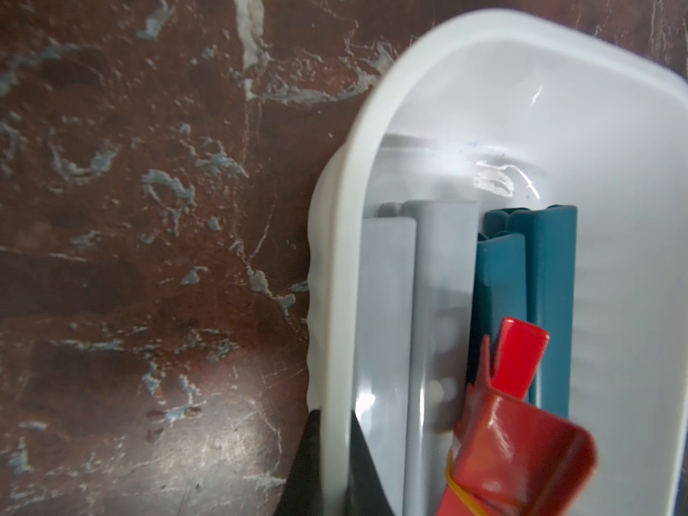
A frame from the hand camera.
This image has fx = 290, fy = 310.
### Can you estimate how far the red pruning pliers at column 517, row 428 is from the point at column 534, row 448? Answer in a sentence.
Going straight from the point at column 534, row 448 to the red pruning pliers at column 517, row 428 covers 0.3 inches.

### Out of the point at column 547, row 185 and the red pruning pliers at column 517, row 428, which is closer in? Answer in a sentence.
In the comparison between the point at column 547, row 185 and the red pruning pliers at column 517, row 428, the closer to the camera is the red pruning pliers at column 517, row 428.

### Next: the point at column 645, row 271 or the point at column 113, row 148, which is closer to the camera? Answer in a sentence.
In the comparison between the point at column 645, row 271 and the point at column 113, row 148, the closer to the camera is the point at column 113, row 148.

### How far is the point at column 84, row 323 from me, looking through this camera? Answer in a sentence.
Seen from the camera, the point at column 84, row 323 lies at a depth of 3.7 inches.

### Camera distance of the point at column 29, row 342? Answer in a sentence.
By my estimate, the point at column 29, row 342 is 3.4 inches from the camera.

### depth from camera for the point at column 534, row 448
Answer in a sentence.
The estimated depth of the point at column 534, row 448 from the camera is 3.5 inches.

